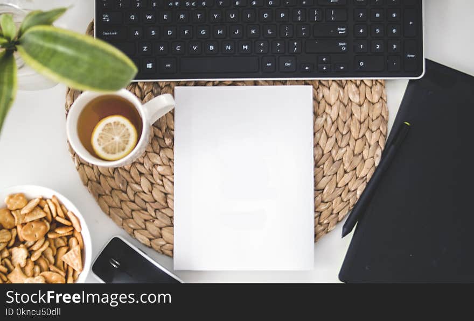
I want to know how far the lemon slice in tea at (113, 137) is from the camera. Close to 28.2 in.
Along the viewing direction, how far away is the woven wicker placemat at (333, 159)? About 30.3 in from the camera.
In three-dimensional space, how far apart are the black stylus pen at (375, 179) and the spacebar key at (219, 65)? Estimated: 8.8 in.
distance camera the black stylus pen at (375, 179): I'd say 30.0 in.
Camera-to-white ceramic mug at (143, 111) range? I'd say 27.0 in.
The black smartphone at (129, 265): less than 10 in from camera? no
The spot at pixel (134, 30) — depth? Its depth is about 29.4 in.
